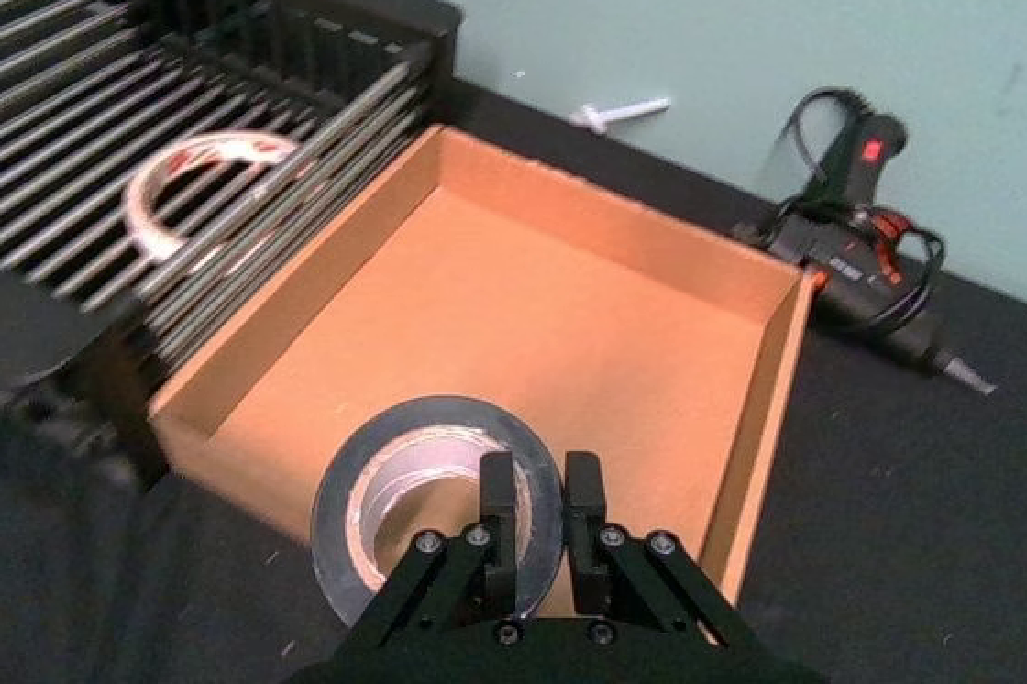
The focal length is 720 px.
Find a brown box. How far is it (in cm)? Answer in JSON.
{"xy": [486, 275], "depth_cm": 36.1}
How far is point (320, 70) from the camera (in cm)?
41.7
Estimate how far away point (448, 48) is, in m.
0.365
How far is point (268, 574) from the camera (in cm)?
24.8
